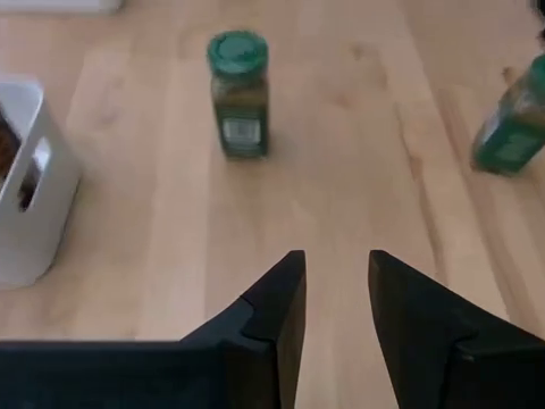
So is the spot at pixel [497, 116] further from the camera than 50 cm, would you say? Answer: No.
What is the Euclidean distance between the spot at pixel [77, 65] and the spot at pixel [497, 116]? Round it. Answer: Roughly 43 cm.
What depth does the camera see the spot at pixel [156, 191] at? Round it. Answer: Roughly 33 cm.
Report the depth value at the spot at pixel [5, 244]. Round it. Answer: Roughly 25 cm.
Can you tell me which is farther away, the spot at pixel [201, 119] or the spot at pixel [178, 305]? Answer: The spot at pixel [201, 119].
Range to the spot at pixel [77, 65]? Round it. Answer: Roughly 41 cm.
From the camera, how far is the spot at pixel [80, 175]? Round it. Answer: Roughly 34 cm.
